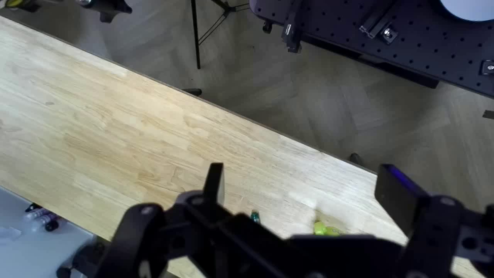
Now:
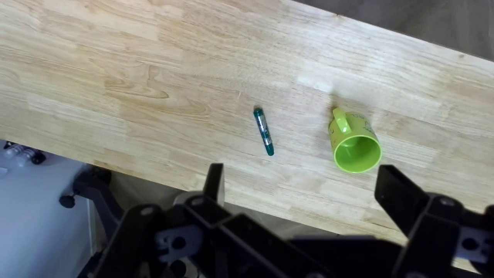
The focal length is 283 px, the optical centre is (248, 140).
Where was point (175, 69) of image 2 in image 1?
[195, 172]
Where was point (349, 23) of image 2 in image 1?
[329, 158]
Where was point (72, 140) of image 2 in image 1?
[97, 216]
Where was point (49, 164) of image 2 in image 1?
[60, 233]
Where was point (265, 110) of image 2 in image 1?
[261, 214]
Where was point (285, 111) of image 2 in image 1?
[277, 218]
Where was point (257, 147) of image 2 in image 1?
hidden
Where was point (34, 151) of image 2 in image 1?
[50, 218]
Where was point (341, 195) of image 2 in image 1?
out of view
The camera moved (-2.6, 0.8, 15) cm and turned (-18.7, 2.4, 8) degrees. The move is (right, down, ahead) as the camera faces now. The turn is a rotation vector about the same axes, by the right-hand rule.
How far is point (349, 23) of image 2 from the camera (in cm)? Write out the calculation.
Same point in image 1: (329, 158)
Lens distortion: small
Corrected for the turn = (329, 158) rotated by (18.7, -2.4, -8) degrees = (314, 53)
Parallax in x = 314 - 349 = -35 px
Pixels from centre = 314 - 248 = 66 px
Depth = (focal length * move right - pixels from centre * move ahead) / parallax = (283 * (-2.6) - 66 * 15) / (-35) = (-735.8 - 990) / (-35) = -1725.8 / (-35) = 49.3 cm
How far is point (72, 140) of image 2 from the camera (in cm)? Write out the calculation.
Same point in image 1: (97, 216)
Lens distortion: small
Corrected for the turn = (97, 216) rotated by (18.7, -2.4, -8) degrees = (94, 143)
Parallax in x = 94 - 72 = 22 px
Pixels from centre = 94 - 248 = -154 px
Depth = (focal length * move right - pixels from centre * move ahead) / parallax = (283 * (-2.6) - (-154) * 15) / 22 = (-735.8 - (-2310)) / 22 = 1574.2 / 22 = 71.6 cm
